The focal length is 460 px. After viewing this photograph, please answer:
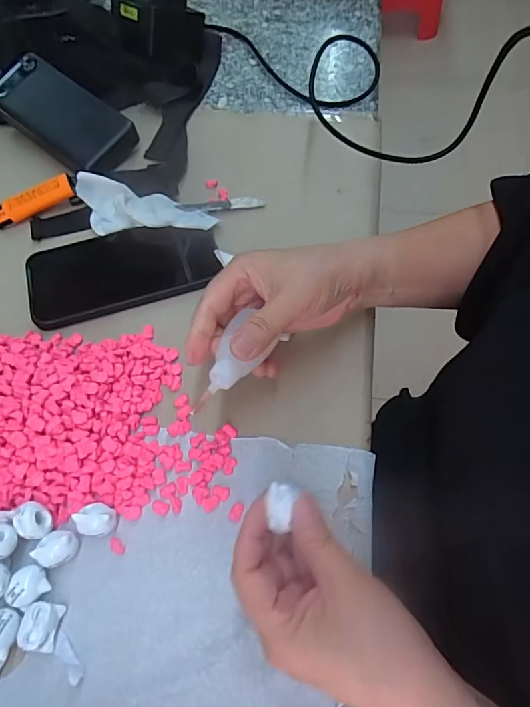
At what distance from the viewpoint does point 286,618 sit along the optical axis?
226 mm

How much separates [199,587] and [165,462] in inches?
3.29

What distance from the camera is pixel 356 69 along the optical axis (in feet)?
1.723

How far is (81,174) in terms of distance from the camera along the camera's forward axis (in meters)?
0.428

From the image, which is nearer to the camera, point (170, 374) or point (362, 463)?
point (362, 463)

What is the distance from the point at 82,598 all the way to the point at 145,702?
71 millimetres

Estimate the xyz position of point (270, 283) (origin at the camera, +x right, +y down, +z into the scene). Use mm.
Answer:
(3, -45, 292)

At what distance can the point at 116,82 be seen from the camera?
0.488 m

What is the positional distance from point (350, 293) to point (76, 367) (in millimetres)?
207

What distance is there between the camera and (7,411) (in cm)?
31.0

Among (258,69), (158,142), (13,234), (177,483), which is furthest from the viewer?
(258,69)

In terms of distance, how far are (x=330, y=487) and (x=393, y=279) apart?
15.5cm

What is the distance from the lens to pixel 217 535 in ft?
0.992

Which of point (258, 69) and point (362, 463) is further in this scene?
point (258, 69)

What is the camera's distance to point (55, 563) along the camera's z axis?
0.291m

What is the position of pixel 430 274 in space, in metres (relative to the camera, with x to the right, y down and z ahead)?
(0.123, -0.058, 0.341)

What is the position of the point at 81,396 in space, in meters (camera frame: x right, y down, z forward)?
(-0.129, 0.030, 0.324)

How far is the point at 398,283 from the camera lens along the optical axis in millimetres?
338

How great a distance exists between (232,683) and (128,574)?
0.296 feet

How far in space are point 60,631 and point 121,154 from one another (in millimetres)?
419

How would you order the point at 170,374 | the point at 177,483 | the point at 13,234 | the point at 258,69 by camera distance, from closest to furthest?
the point at 177,483
the point at 170,374
the point at 13,234
the point at 258,69

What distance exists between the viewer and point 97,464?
31.6 centimetres

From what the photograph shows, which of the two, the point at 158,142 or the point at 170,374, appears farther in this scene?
the point at 158,142
